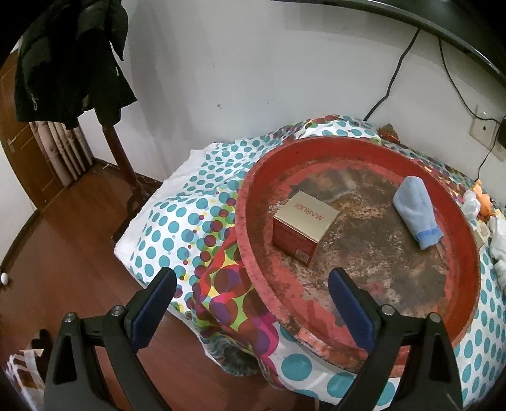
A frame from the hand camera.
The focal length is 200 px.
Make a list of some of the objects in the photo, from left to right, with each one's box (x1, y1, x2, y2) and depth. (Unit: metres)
- wooden coat rack: [102, 126, 150, 217]; 0.891 m
- polka dot cloth: [122, 115, 506, 410]; 0.351 m
- red round tray: [235, 137, 480, 372]; 0.191 m
- red and gold box: [272, 191, 339, 266]; 0.153 m

